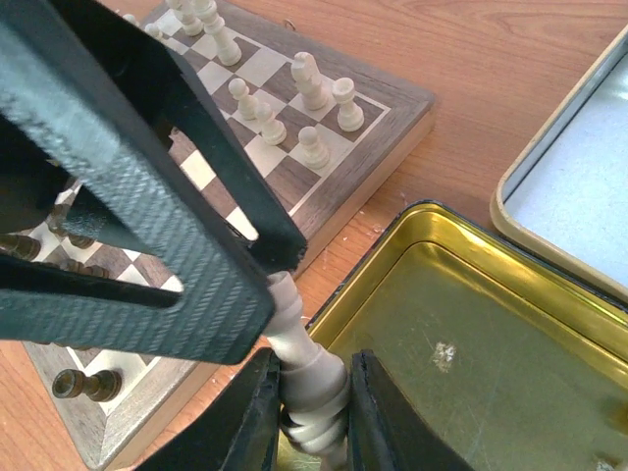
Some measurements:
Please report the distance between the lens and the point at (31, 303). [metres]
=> 0.061 metres
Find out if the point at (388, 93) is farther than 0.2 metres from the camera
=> yep
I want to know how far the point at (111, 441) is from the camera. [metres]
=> 0.201 metres
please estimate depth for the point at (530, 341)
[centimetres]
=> 18.8 centimetres
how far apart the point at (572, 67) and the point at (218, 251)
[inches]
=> 11.2 inches
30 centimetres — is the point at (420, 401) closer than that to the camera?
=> yep
